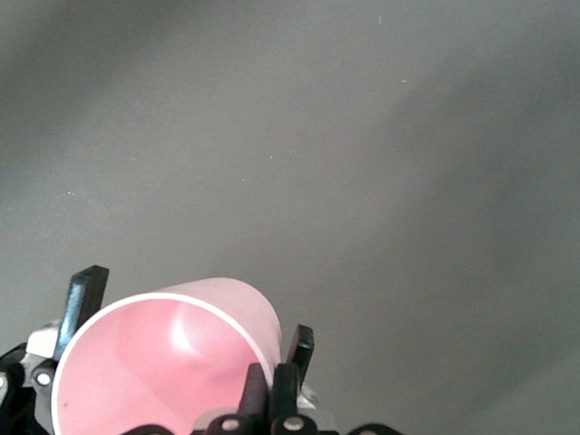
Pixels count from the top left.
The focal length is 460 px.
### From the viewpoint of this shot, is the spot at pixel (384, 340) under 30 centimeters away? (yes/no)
No

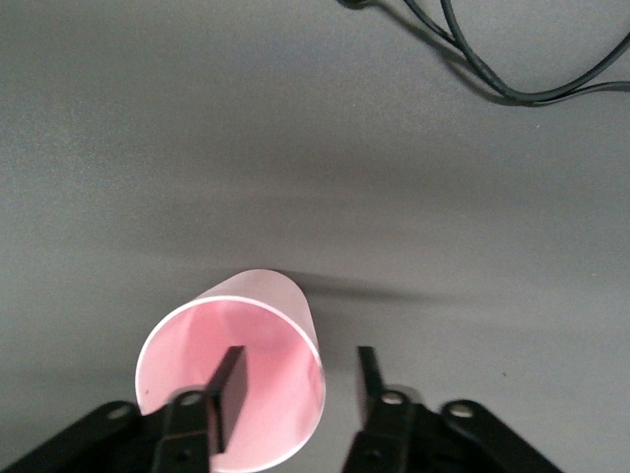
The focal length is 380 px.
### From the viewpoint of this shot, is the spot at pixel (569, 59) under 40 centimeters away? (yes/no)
Yes

